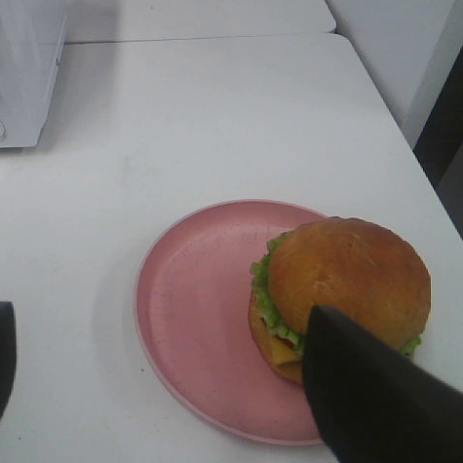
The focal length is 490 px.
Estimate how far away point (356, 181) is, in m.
0.489
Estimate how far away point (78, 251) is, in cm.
45.4
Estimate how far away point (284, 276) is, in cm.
30.3
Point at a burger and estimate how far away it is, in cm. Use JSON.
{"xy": [342, 278], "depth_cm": 28.3}
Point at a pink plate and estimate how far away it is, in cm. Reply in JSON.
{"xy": [191, 289], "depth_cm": 40.0}
